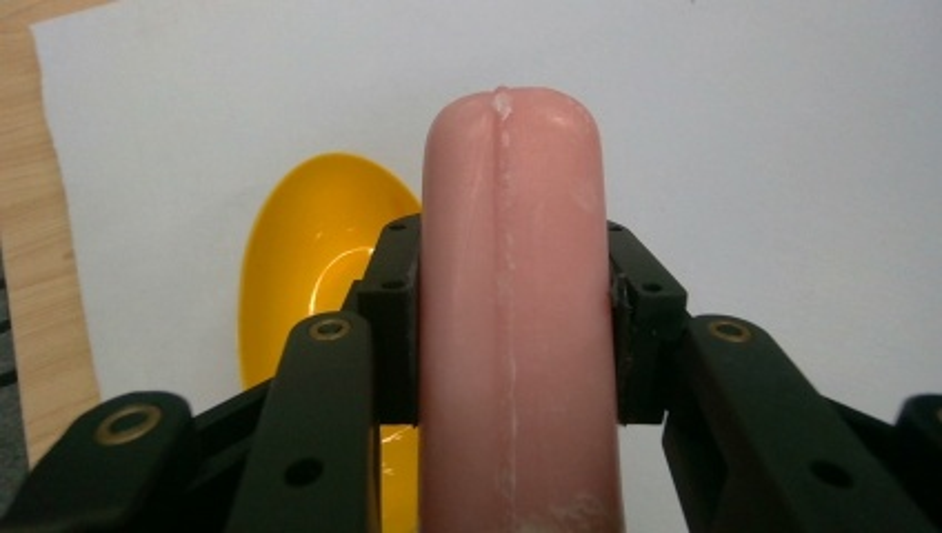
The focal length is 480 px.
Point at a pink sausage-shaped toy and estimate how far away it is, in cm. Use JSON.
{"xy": [518, 449], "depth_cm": 7.4}
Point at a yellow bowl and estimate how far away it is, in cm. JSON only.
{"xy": [338, 198], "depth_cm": 18.0}
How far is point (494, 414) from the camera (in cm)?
7.5
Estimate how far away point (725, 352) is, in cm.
6.9
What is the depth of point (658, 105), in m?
0.256
